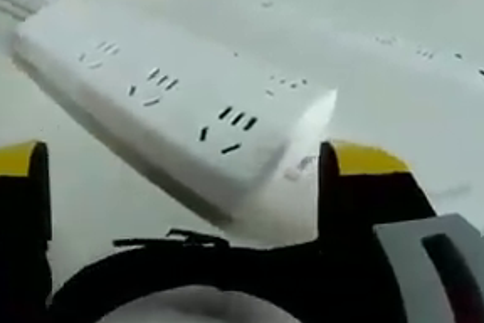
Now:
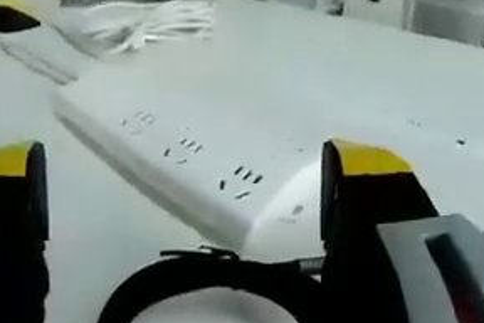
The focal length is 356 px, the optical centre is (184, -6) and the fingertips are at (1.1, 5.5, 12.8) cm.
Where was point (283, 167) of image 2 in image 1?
[281, 108]
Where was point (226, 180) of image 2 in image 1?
[208, 127]
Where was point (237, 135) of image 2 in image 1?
[221, 70]
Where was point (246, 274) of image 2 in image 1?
[236, 265]
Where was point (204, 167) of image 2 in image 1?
[180, 109]
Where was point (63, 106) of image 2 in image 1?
[18, 42]
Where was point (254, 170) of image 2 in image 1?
[245, 112]
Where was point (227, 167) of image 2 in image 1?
[210, 110]
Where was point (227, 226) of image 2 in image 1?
[211, 185]
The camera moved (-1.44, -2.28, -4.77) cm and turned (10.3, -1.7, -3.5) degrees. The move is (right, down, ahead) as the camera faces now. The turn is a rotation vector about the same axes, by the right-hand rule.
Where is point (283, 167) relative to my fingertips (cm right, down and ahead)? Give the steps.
In image 1: (281, 108)
Lens distortion: too large to triangulate
Depth ≈ 19.8 cm
Right of the camera ≈ 6.2 cm
Down from the camera ≈ 10.8 cm
Offset = (right, down, depth) − fingertips = (6.2, 10.8, 19.8) − (1.1, 5.5, 12.8) = (5.1, 5.3, 7.0) cm
Would the fingertips close on that exact spot? no
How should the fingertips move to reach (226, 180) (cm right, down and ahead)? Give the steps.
In image 1: (208, 127)
Lens distortion: too large to triangulate
Depth ≈ 19.1 cm
Right of the camera ≈ 2.5 cm
Down from the camera ≈ 11.1 cm
Offset = (right, down, depth) − fingertips = (2.5, 11.1, 19.1) − (1.1, 5.5, 12.8) = (1.4, 5.6, 6.3) cm
Would the fingertips close on that exact spot? no
